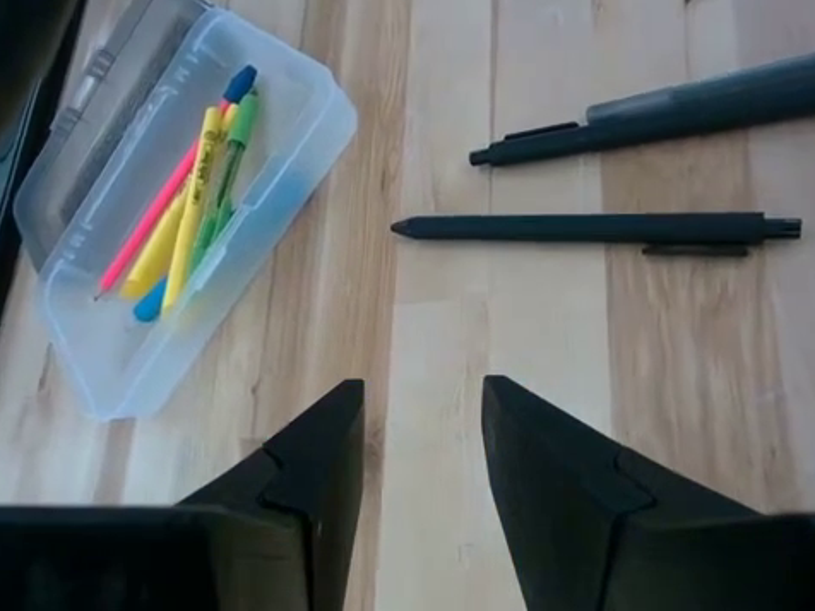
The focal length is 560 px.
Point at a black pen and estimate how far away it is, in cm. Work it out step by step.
Pixel: (673, 233)
Edges: (403, 234), (800, 234)
Span in the image = 800 - 403 = 397 px
Physical span ≈ 13.7 cm
Distance from the camera = focal length * physical span / span in the image = 560 * 13.7 / 397 = 19.3 cm
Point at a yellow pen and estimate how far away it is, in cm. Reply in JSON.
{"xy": [213, 122], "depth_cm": 32.3}
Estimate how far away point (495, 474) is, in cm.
9.6
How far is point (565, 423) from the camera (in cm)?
8.3
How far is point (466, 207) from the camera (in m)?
0.232
